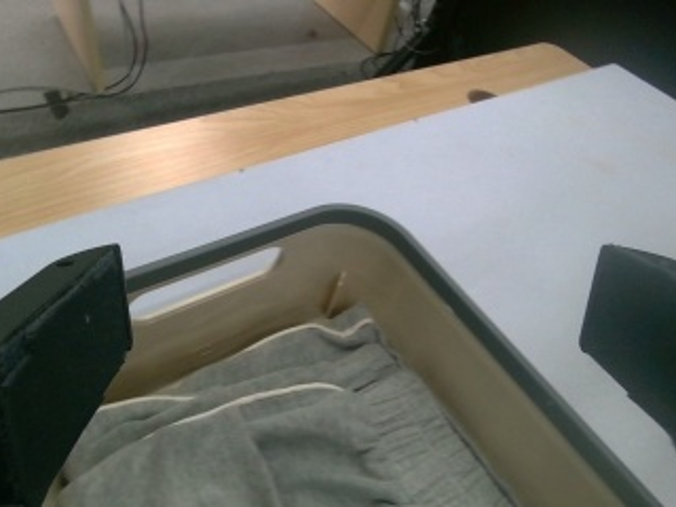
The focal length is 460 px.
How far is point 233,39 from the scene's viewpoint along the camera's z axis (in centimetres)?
185.8

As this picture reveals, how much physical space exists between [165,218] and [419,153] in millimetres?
245

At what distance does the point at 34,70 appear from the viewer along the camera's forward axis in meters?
1.48

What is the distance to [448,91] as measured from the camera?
57.5 centimetres

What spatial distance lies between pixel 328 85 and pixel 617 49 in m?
0.96

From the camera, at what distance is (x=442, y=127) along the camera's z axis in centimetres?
48.0

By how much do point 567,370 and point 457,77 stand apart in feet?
1.37

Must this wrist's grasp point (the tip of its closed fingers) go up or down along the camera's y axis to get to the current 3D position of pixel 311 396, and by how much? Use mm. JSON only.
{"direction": "down", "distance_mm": 61}

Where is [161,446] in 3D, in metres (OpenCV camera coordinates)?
(-0.076, 0.083, 0.192)

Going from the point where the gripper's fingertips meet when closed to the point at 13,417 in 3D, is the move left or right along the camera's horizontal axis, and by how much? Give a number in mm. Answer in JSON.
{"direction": "left", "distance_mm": 44}

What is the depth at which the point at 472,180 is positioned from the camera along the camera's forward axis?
17.14 inches

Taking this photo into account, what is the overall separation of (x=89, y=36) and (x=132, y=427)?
157.0cm

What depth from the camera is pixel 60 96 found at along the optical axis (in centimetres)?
142.2

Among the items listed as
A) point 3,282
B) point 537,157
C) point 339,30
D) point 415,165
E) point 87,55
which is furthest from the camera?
point 339,30

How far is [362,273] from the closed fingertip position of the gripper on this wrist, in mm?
155

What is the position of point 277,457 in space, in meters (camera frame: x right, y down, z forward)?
(-0.028, 0.093, 0.206)

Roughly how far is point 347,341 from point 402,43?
1.97 metres

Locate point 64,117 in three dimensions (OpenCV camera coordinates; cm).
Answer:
(-86.0, -42.9, 137.8)

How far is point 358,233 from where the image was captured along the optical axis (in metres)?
0.25

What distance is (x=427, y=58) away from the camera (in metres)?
1.68

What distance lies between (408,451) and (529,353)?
148 mm

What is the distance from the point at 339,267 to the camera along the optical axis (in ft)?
0.88

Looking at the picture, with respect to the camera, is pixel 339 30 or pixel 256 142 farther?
pixel 339 30

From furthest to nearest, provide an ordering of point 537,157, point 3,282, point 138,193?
point 537,157
point 138,193
point 3,282

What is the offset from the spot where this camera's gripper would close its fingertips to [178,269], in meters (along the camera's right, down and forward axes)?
(-0.074, 0.000, 0.089)

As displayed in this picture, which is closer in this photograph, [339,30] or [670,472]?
[670,472]
